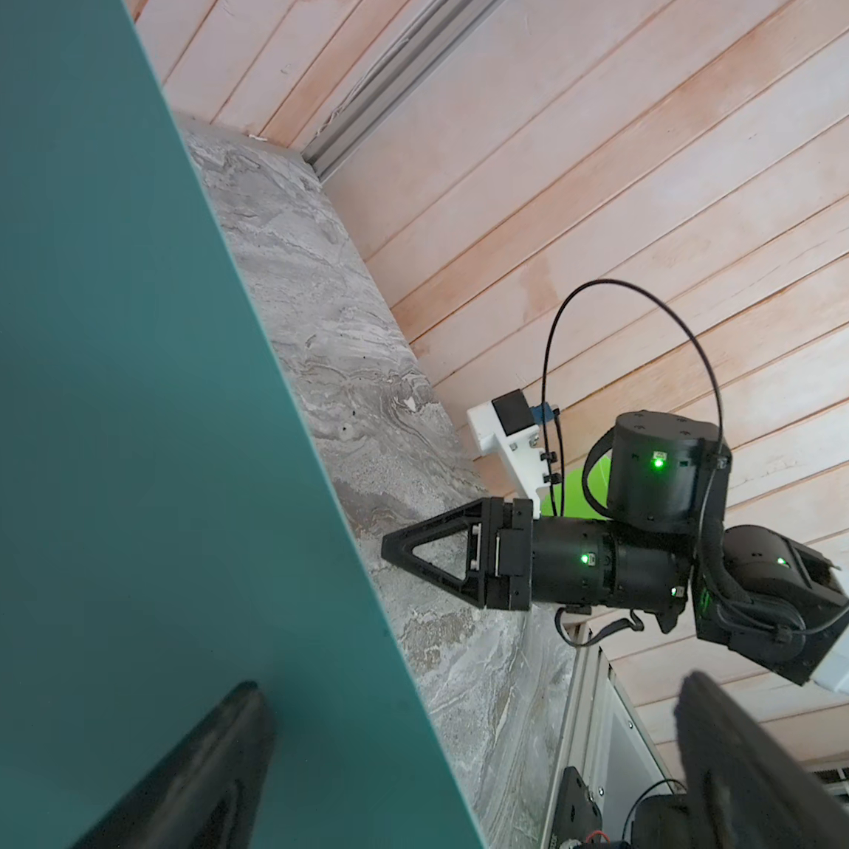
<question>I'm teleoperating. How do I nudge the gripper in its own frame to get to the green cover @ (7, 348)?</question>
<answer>left by 97 mm, up by 53 mm, forward by 40 mm</answer>
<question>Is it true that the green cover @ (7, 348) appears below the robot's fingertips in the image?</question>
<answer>no</answer>
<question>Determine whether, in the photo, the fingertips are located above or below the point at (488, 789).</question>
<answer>above</answer>
